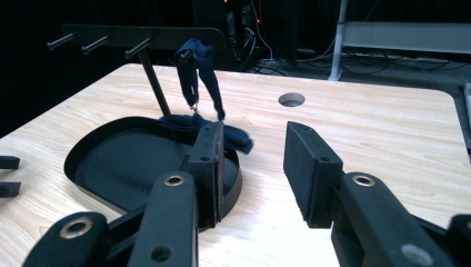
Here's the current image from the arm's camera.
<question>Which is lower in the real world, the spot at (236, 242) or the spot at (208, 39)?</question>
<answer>The spot at (236, 242)</answer>
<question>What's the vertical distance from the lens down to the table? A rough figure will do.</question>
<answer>26 cm</answer>
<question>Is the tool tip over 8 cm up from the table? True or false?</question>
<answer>True</answer>
